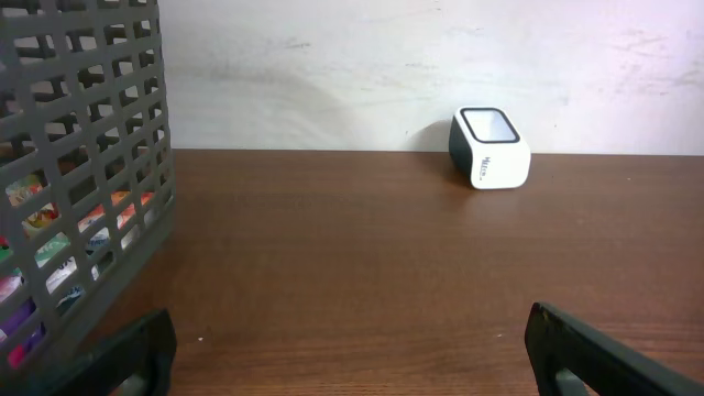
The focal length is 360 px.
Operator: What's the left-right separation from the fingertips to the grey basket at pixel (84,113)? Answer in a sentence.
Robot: With respect to the gripper tips, the lateral displacement of the grey basket is 17.0 cm to the left.
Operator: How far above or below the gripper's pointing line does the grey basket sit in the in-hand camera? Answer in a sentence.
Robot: In the gripper frame, the vertical correction needed to align with the grey basket is 2.2 cm up.
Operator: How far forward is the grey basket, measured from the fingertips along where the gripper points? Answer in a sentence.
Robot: The forward offset of the grey basket from the gripper's fingertips along the approach axis is 15.4 cm.
